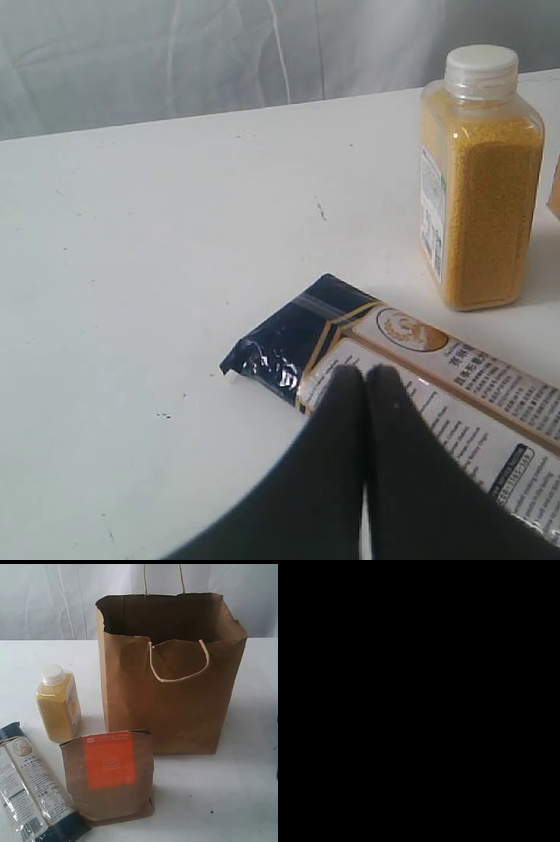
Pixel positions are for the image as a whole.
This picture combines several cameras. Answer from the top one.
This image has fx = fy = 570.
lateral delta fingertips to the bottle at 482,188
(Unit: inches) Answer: With respect to the gripper tips, the lateral displacement of the bottle at 482,188 is 2.7 inches to the right.
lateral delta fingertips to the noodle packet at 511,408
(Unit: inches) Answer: With respect to the gripper tips, the lateral displacement of the noodle packet at 511,408 is 2.8 inches to the right.
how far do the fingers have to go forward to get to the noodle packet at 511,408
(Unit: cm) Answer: The approach-axis offset between the TCP and the noodle packet at 511,408 is 12.8 centimeters.
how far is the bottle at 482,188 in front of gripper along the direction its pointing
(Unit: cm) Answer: The forward offset of the bottle at 482,188 from the gripper's fingertips along the gripper's pointing direction is 21.2 centimeters.
